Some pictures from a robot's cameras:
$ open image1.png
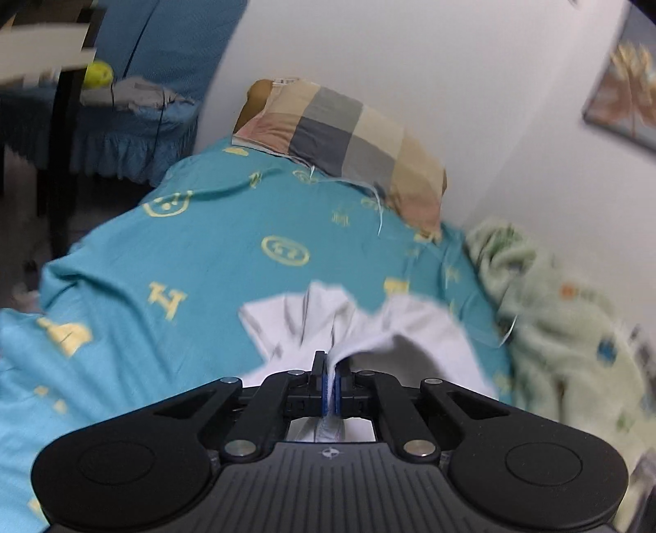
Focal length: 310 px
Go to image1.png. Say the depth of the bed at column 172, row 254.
roughly 32.6 cm
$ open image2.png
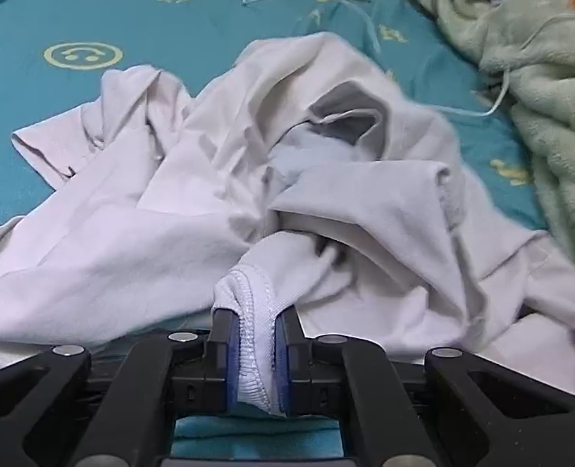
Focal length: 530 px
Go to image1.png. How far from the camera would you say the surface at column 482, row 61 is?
roughly 91.1 cm
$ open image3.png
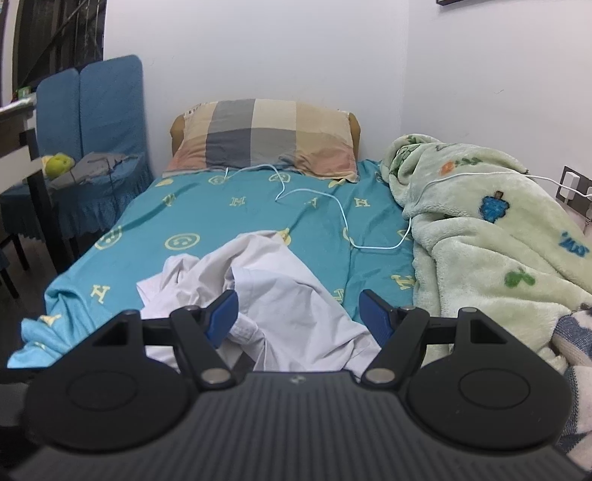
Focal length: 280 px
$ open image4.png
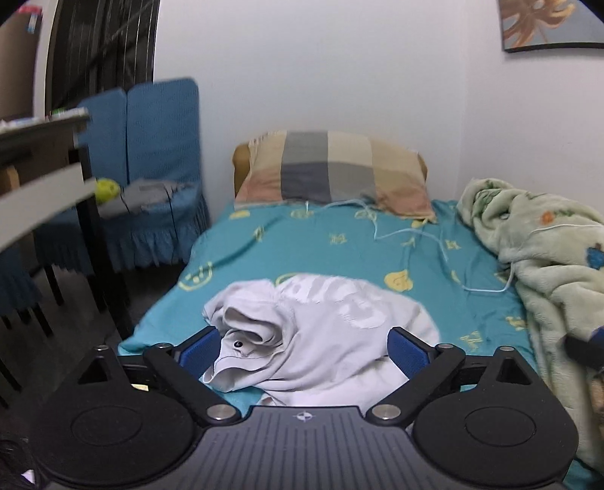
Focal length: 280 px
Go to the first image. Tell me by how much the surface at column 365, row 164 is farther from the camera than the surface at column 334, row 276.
roughly 43.3 cm
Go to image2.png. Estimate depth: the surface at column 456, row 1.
roughly 77.5 cm
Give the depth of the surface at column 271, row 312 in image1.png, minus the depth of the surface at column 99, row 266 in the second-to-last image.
-14.3 cm
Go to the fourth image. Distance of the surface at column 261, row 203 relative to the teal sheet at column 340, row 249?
roughly 38.0 cm
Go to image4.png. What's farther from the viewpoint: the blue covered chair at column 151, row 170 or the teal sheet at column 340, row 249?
the blue covered chair
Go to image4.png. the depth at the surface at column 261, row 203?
roughly 90.6 cm
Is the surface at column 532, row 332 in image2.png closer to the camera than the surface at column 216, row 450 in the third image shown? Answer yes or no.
no
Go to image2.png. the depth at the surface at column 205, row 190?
roughly 25.1 cm
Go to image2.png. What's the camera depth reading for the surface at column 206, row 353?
roughly 10.9 cm
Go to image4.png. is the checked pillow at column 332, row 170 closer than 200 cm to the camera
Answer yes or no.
yes
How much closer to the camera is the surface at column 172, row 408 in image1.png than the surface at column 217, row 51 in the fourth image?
89.2 cm
